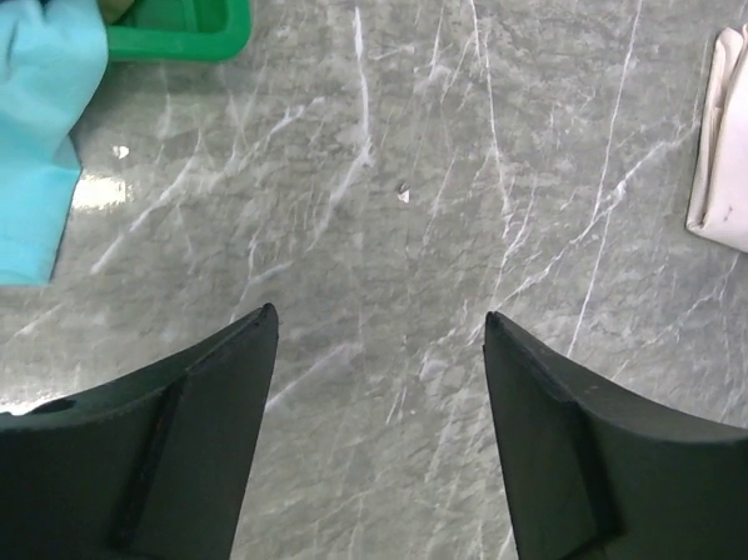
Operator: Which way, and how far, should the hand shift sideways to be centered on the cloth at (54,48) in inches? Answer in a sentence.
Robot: Compared with the fingertips, the cloth at (54,48) sits off to the side by 5.2 inches left.
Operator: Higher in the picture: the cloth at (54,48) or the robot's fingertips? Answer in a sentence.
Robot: In the picture, the cloth at (54,48) appears higher than the robot's fingertips.
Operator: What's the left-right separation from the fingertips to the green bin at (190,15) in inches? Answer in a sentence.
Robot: For the fingers to line up with the green bin, the hand should shift 4.4 inches left.
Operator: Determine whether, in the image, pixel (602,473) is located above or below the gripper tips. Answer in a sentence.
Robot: In the image, pixel (602,473) is below the gripper tips.
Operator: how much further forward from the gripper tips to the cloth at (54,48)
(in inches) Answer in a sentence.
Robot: In the pointing direction, the distance still to close between the jaws and the cloth at (54,48) is 4.1 inches.
